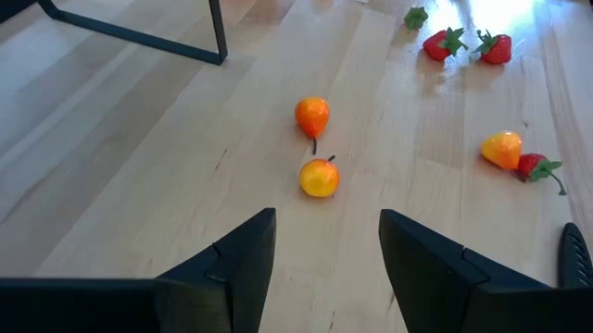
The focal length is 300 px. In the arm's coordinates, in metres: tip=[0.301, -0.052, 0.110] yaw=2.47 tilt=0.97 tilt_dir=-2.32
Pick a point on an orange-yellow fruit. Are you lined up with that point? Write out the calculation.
Orange-yellow fruit: at (501, 146)
Spot straight below the gripper: (295, 296)
Gap right in the picture ≈ 0.179 m
Gap up in the picture ≈ 0.120 m
Picture right, in the arm's axes = (cos(yaw), sin(yaw)) = (cos(2.47), sin(2.47)) = (-0.783, 0.622)
Picture up, in the arm's axes = (-sin(yaw), cos(yaw)) = (-0.622, -0.783)
Move = gap right × picture right + gap up × picture up = 0.179 × (-0.783, 0.622) + 0.120 × (-0.622, -0.783) = (-0.215, 0.017) m
New position = tip + move = (0.301, -0.052) + (-0.215, 0.017) = (0.086, -0.035) m
Distance to move = √((-0.215)² + 0.017²) = 0.216 m
Lined up (within 0.02 m)? 0.216 ≥ 0.02, so no
